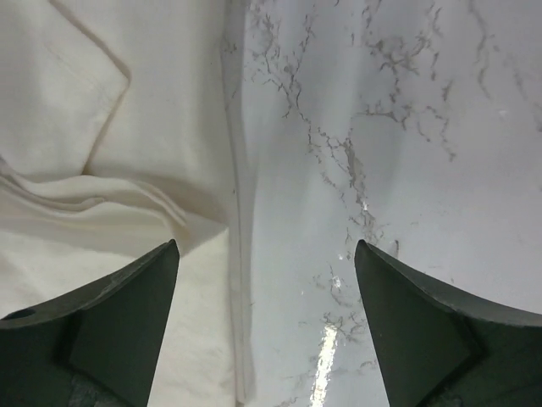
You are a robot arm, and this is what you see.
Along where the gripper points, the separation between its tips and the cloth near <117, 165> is 6 cm.
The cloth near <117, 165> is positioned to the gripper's left.
